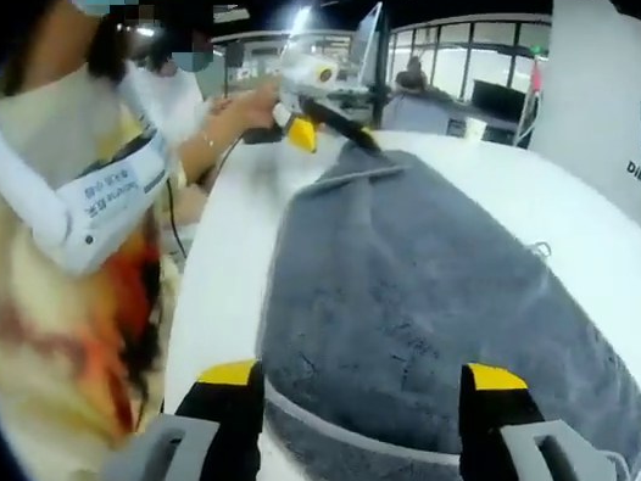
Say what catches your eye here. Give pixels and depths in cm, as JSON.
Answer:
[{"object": "grey towel", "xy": [438, 274], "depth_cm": 21.9}, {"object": "white table", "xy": [224, 250], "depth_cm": 26.5}]

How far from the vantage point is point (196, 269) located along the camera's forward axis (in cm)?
24.3

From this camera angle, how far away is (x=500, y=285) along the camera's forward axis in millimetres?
203

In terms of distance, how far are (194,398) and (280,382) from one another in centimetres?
8.2

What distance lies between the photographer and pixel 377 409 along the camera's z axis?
127 millimetres

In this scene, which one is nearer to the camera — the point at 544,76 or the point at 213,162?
the point at 213,162

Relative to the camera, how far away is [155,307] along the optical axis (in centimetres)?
27.0

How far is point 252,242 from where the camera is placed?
0.897 ft

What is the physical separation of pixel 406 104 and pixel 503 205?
8.396 ft

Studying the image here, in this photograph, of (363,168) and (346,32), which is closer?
(363,168)

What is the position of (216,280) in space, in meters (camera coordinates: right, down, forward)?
(-0.099, 0.037, 0.228)

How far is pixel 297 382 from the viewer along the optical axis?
5.65 inches

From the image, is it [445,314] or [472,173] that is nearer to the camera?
[445,314]

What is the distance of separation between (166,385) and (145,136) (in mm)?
194

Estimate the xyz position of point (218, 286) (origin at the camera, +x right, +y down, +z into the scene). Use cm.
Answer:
(-9.4, 4.1, 22.2)

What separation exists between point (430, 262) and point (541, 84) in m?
2.86

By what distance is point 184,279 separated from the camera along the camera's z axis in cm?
23.2

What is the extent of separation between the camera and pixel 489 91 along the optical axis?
254.6 centimetres
